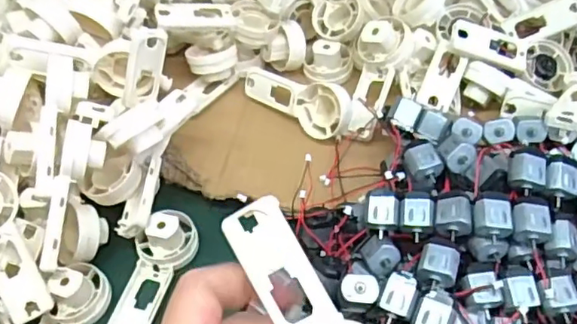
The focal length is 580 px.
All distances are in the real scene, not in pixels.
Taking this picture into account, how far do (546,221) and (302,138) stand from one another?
0.179 meters

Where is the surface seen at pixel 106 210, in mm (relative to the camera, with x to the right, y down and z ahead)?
(-120, 32, 383)

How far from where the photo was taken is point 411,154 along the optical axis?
345mm

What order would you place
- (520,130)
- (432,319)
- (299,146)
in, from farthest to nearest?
(299,146) → (520,130) → (432,319)

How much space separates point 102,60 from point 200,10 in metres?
0.084

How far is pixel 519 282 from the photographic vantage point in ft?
0.998

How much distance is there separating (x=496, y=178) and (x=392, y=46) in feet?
0.434

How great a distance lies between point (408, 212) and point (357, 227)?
3.4cm

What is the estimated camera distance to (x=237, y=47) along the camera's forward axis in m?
0.460

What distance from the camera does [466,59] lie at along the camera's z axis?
417 mm

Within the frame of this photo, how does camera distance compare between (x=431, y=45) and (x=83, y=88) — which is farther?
(x=431, y=45)

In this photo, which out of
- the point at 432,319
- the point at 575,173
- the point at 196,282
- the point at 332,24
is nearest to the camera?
the point at 196,282

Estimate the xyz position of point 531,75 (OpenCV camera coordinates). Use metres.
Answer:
(0.177, -0.063, 0.422)

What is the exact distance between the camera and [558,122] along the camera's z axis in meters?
0.354

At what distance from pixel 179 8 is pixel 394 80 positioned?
16.6 cm

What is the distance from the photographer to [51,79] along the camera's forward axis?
14.11 inches

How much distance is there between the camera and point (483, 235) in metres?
0.310

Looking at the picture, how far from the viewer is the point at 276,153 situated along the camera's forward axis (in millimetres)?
420

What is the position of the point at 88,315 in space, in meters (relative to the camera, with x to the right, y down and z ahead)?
(-0.123, 0.094, 0.355)

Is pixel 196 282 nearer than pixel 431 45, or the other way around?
pixel 196 282

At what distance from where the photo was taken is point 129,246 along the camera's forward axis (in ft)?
1.259

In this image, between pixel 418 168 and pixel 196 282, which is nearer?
pixel 196 282

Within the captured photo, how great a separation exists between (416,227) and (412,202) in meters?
0.015
